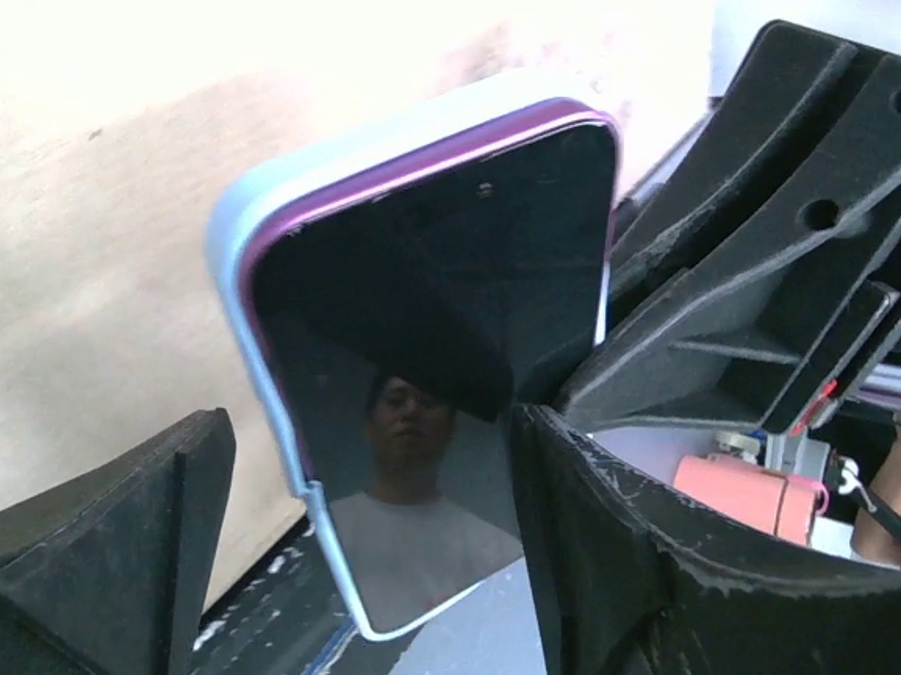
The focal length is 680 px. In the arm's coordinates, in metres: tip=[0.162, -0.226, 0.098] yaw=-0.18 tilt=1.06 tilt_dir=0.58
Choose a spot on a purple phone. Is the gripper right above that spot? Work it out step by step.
Purple phone: at (405, 244)
Spot straight below the gripper: (373, 420)
Gap right in the image ≈ -0.021 m, ignoring height (the point only appears right of the landing spot because of the viewpoint)
Gap up in the image ≈ 0.042 m
Image right, in the arm's axes = (cos(yaw), sin(yaw)) = (cos(-0.18), sin(-0.18)) = (0.984, -0.179)
Image up, in the arm's axes = (-sin(yaw), cos(yaw)) = (0.179, 0.984)
Move = gap right × image right + gap up × image up = -0.021 × (0.984, -0.179) + 0.042 × (0.179, 0.984) = (-0.013, 0.045) m
Goal = tip + move = (0.162, -0.226) + (-0.013, 0.045) = (0.149, -0.181) m
Length of the move = √((-0.013)² + 0.045²) = 0.047 m
Lined up (within 0.02 m)? 0.047 ≥ 0.02, so no
